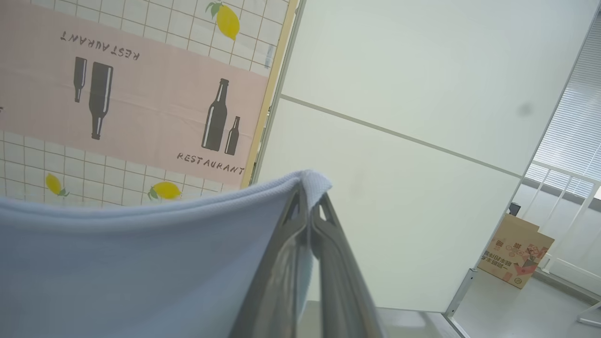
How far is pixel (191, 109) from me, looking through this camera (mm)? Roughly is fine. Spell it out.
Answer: Five hundred ninety millimetres
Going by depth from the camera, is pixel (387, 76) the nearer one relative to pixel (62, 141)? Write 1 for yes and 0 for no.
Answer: 0
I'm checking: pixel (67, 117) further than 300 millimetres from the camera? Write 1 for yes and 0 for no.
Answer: 1
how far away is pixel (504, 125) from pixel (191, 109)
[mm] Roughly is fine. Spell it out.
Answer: One thousand one hundred sixty-two millimetres
